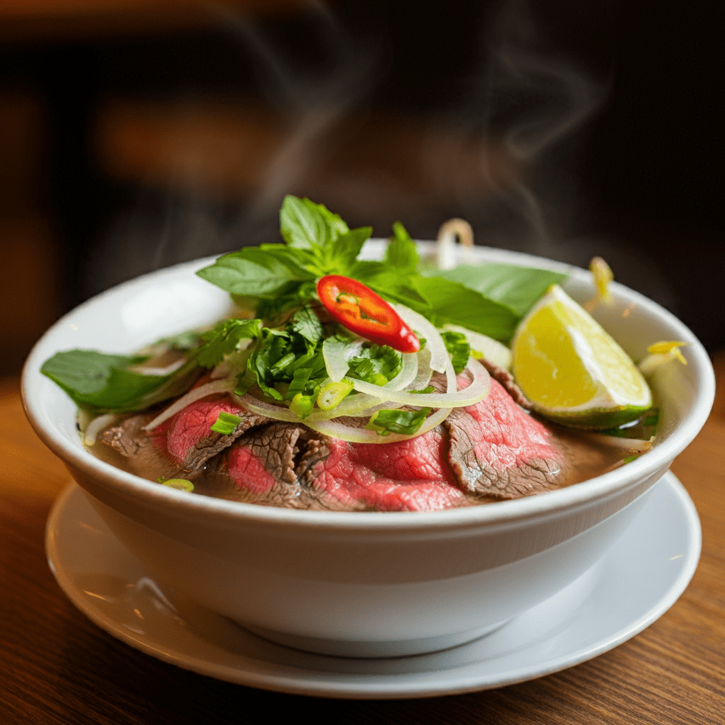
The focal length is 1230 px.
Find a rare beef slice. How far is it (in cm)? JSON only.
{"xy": [382, 474], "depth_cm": 34.6}
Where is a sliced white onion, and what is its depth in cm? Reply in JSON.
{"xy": [393, 436], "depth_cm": 34.4}
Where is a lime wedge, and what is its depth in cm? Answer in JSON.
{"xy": [575, 367], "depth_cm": 40.3}
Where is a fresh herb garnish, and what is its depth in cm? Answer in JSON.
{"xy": [299, 323], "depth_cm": 36.6}
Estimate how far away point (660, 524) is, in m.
0.382
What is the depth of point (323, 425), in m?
0.346
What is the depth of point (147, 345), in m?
0.454
